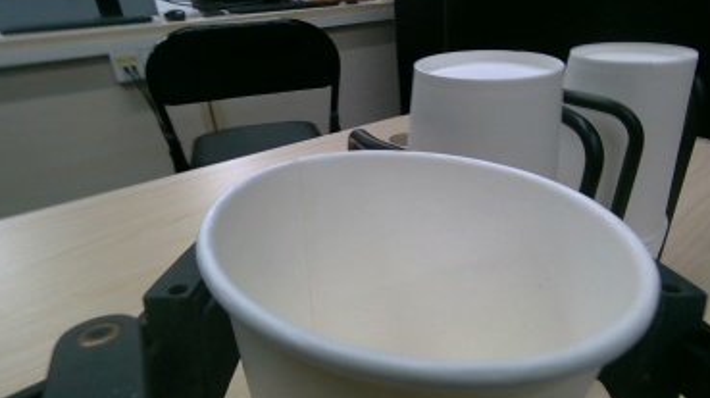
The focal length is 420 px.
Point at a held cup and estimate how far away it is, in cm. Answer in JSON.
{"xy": [426, 300], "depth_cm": 10.7}
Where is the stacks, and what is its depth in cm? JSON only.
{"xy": [487, 106], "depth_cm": 13.8}
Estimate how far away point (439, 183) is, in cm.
10.1
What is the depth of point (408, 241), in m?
0.101
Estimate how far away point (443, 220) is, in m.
0.100
